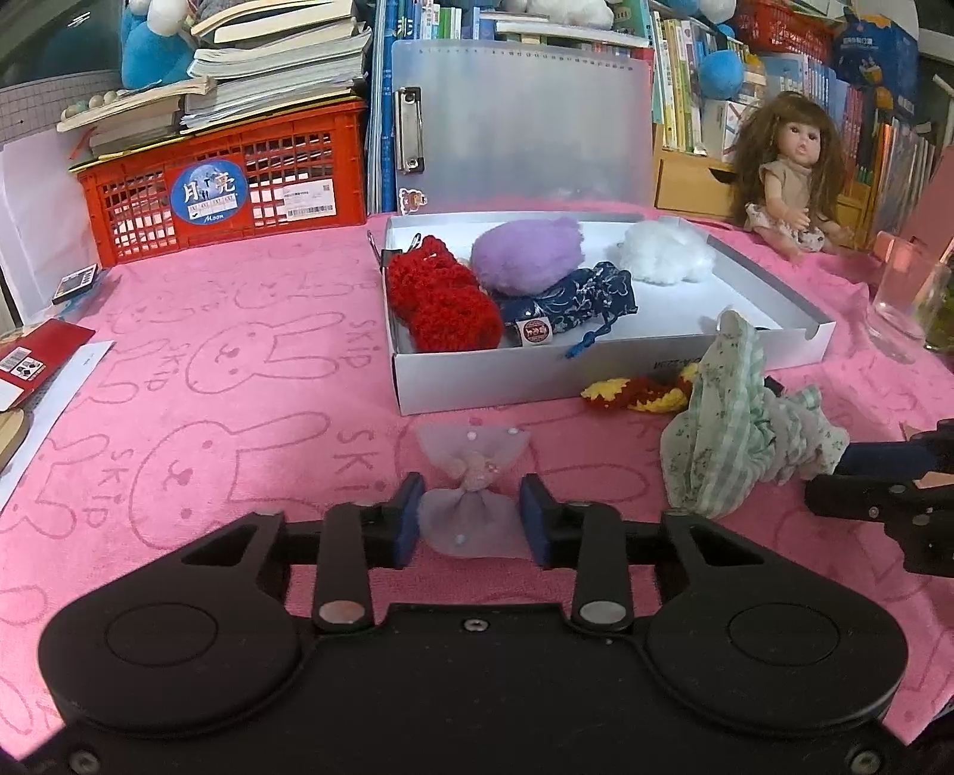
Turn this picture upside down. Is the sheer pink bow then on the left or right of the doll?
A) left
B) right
B
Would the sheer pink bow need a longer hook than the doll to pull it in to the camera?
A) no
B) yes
A
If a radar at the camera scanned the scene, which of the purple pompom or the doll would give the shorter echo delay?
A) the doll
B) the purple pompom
B
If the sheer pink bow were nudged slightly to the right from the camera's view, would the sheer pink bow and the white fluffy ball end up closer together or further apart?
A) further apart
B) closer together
B
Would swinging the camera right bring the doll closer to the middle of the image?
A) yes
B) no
A
